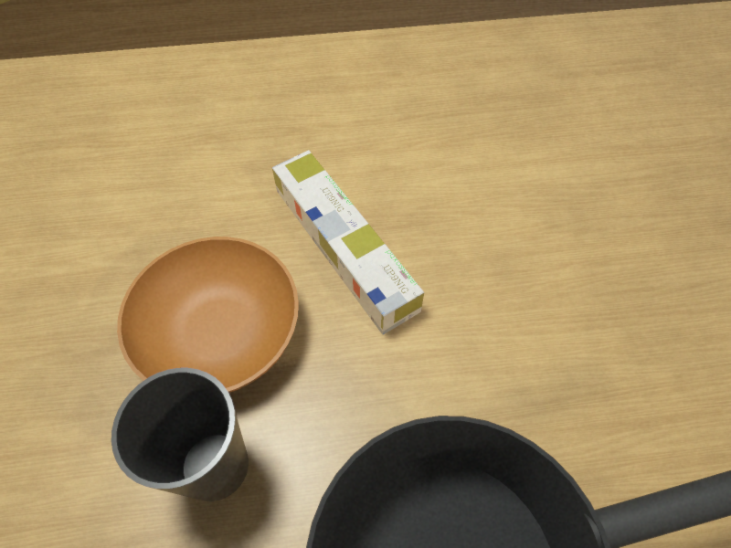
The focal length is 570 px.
Input: Can you see whether pixel column 371, row 469 or the bowl at pixel column 209, row 311 is farther from the camera?
Output: The bowl at pixel column 209, row 311.
Input: Depth estimate for the cup at pixel column 181, row 436, please.
Output: 41.4 cm.
Input: Could you tell me how far apart the box at pixel column 348, row 242 and the bowl at pixel column 209, row 311 really are?
Output: 13.4 cm.
Input: Along the viewing direction, how far away is the box at pixel column 348, row 242?
Output: 49.0 cm.
Input: Depth of pixel column 392, row 381 from the viewer?
Output: 46.4 cm.
